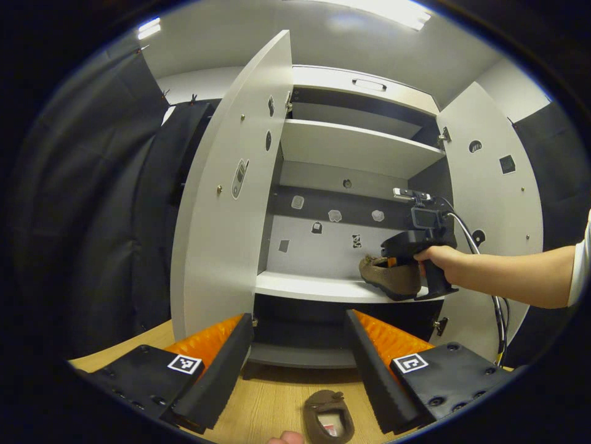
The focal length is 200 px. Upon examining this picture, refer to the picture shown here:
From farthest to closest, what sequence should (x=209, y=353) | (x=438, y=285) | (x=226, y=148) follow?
1. (x=438, y=285)
2. (x=226, y=148)
3. (x=209, y=353)

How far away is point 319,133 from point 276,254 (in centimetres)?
48.5

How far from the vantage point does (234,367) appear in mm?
89

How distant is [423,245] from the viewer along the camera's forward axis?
0.280 m

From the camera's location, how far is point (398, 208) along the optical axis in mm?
702

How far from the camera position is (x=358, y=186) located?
28.02 inches

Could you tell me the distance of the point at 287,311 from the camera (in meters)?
0.600

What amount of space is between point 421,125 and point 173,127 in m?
1.229

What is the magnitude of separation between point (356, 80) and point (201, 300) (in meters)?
0.780

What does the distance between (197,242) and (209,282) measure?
5.4 cm

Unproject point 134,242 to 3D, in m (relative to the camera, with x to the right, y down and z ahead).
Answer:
(-0.771, 0.107, 0.704)

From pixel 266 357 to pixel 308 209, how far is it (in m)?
0.552

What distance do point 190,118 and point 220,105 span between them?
1091 mm

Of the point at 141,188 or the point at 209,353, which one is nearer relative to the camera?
the point at 209,353

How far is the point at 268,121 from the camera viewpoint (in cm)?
32.3

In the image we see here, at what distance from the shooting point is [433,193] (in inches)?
21.47

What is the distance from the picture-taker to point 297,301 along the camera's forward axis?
0.605 m

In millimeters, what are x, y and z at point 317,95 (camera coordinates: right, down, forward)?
(72, -488, 540)

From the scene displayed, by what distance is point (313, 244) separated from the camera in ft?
2.280

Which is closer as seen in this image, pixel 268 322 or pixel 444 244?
pixel 444 244

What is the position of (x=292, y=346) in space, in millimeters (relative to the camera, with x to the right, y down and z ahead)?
(-10, 368, 417)

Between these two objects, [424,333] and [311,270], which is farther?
[311,270]

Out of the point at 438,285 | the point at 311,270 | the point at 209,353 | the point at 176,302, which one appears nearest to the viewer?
the point at 209,353
